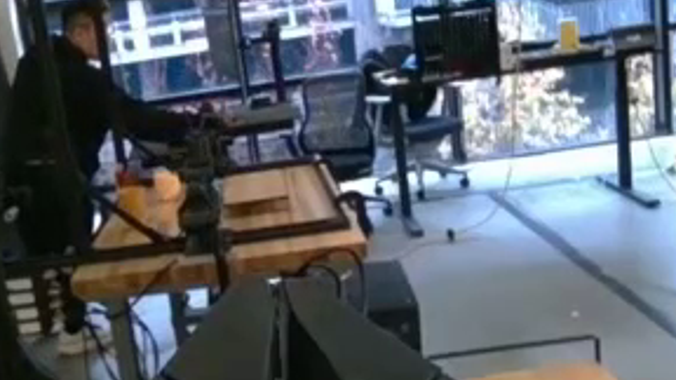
The point at <592, 10> is at a depth of four hundred ninety-two centimetres.
The point at <519, 62> has a depth from the camera of four hundred sixty-seven centimetres.
The camera sees the point at <322, 69> at a depth of four hundred seventy-six centimetres.
The range from the camera to the point at <423, 57> is four hundred fifty-four centimetres.
Looking through the camera, the point at <646, 144> is about five hundred eleven centimetres away.
